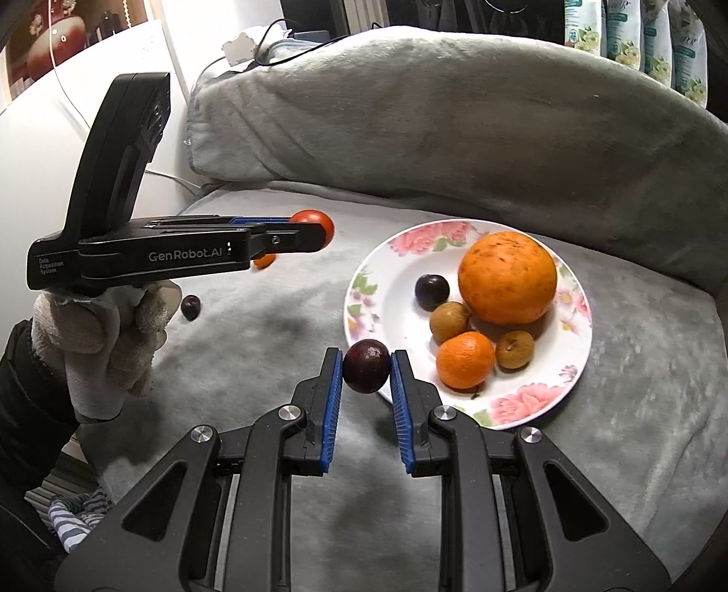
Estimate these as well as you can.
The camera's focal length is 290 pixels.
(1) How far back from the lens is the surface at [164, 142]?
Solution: 36.1 centimetres
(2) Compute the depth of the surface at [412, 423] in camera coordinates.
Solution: 7.6 centimetres
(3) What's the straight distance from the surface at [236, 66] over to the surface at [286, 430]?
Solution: 57.9 centimetres
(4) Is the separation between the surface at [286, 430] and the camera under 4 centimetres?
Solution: No
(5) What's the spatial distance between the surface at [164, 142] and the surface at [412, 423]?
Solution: 55.6 centimetres
